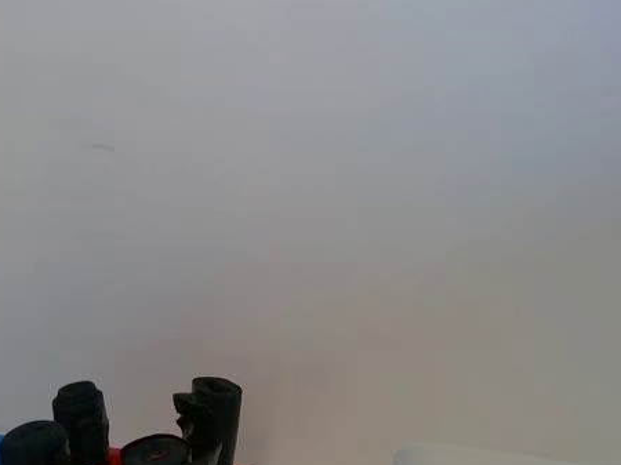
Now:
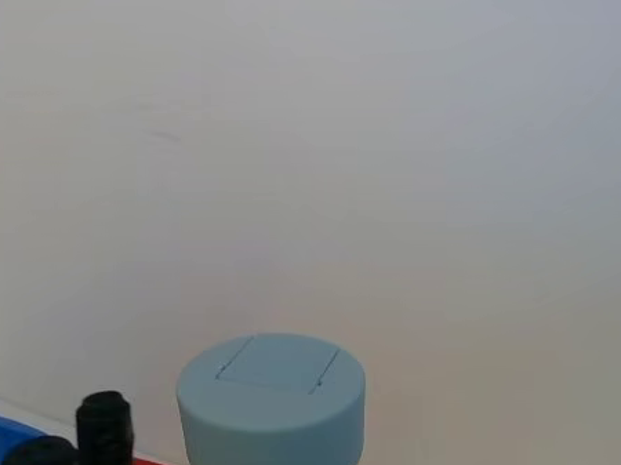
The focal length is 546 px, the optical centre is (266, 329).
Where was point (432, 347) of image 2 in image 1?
[362, 314]
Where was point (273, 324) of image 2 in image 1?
[220, 311]
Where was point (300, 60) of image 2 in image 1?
[224, 72]
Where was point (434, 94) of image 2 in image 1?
[342, 97]
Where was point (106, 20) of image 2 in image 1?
[36, 41]
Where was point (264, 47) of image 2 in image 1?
[190, 62]
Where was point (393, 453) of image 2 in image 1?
[338, 413]
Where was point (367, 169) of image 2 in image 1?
[292, 164]
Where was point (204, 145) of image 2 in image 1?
[142, 153]
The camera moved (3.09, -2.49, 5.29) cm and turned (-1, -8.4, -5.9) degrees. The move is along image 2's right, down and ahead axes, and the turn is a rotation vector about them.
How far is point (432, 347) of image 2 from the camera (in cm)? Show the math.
In image 1: (362, 314)
Lens distortion: small
With the camera's turn undone = (362, 314) rotated by (1, 8.4, 5.9) degrees = (449, 318)
Shift in y = 318 - 347 = -29 px
Pixels from centre = 318 - 329 = -11 px
Depth = (focal length * move down - pixels from centre * move ahead) / shift = (546 * (-2.49) - (-11) * 5.29) / (-29) = (-1359.54 - (-58.19)) / (-29) = -1301.35 / (-29) = 44.9 cm
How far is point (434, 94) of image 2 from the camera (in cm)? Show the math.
In image 1: (342, 97)
Lens distortion: small
With the camera's turn undone = (342, 97) rotated by (1, 8.4, 5.9) degrees = (452, 91)
Shift in x = 452 - 434 = 18 px
Pixels from centre = 452 - 266 = 186 px
Depth = (focal length * move right - pixels from centre * move ahead) / shift = (546 * 3.09 - 186 * 5.29) / 18 = (1687.14 - 983.94) / 18 = 703.2 / 18 = 39.1 cm
